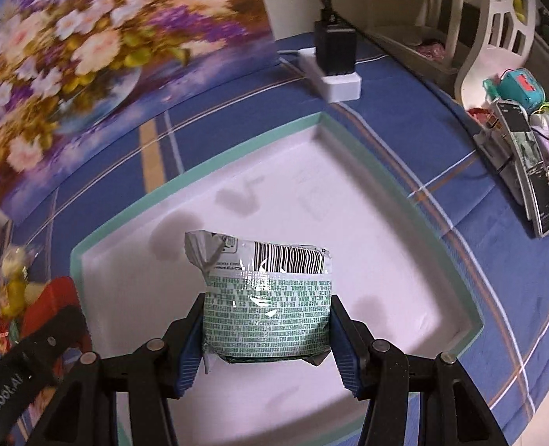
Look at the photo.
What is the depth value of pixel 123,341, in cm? Looks like 16.3 centimetres.
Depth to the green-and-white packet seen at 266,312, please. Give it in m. I'd estimate 0.092 metres.
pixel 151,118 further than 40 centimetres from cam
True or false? False
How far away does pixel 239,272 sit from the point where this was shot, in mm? Around 93 millimetres.
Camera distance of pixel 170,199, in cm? Somewhere near 20.7 centimetres.
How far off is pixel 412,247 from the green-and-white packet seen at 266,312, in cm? I get 13.8 centimetres.
